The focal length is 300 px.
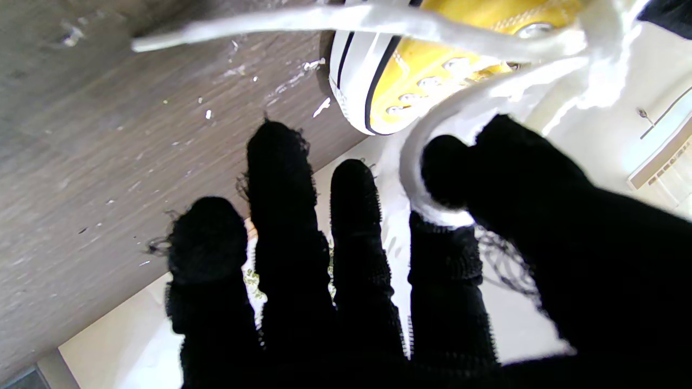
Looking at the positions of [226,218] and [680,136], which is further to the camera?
[680,136]

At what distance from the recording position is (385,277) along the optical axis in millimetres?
120

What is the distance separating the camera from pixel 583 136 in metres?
0.54

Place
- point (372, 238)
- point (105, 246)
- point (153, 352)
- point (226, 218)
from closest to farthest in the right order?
point (226, 218), point (372, 238), point (105, 246), point (153, 352)

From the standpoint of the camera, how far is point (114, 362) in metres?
0.42

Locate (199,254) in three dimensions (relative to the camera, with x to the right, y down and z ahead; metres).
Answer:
(-0.039, 0.015, 0.079)

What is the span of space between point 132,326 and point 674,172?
3.285 ft

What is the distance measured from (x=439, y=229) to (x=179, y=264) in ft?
0.28

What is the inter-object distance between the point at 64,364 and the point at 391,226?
0.53 m

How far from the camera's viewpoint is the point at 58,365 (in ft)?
1.37

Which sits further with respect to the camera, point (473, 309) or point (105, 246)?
point (105, 246)

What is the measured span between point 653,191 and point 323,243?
0.76 metres

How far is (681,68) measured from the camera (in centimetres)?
56.9

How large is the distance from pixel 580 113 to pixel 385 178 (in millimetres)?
387

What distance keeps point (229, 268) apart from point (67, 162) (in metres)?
0.09

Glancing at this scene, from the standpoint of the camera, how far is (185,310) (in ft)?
0.28

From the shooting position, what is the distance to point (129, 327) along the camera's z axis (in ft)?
1.40

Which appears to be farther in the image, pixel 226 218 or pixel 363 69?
pixel 363 69

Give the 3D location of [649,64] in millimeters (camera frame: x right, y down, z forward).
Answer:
(590, -262, 557)

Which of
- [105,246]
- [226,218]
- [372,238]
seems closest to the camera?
[226,218]

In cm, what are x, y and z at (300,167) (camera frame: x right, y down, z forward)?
(-1.4, -1.0, 9.6)

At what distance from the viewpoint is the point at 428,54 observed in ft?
0.43

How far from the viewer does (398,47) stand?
0.13 meters
